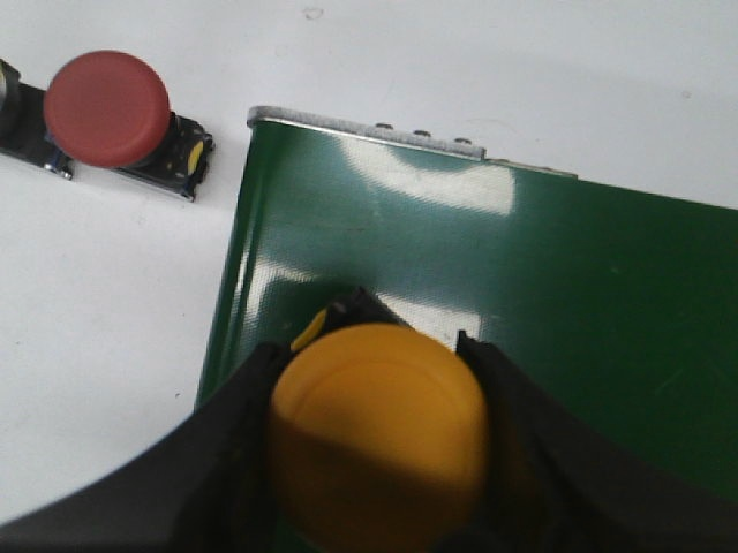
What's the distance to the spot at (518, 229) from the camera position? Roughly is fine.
19 centimetres
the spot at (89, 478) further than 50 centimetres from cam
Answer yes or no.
No
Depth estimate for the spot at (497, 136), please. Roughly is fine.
27 centimetres
